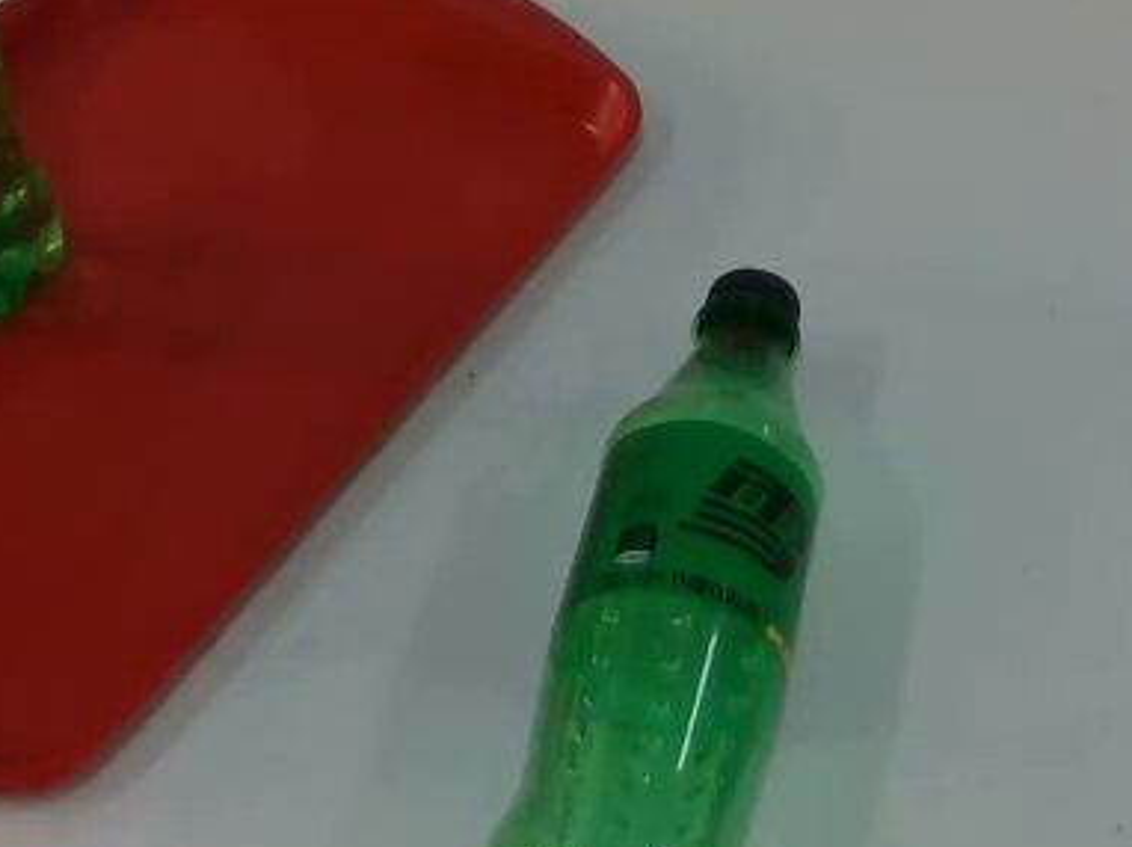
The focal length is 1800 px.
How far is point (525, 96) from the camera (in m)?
0.654
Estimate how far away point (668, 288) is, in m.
0.599
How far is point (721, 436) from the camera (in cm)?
46.8
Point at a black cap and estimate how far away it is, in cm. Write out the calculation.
Pixel: (751, 300)
Opposite edges: (707, 299), (797, 318)
Size in the image = sqrt((797 - 707)^2 + (318 - 299)^2) = 92 px
True size: about 2.7 cm
Depth = focal length * true size / size in the image = 1800 * 2.7 / 92 = 52.8 cm
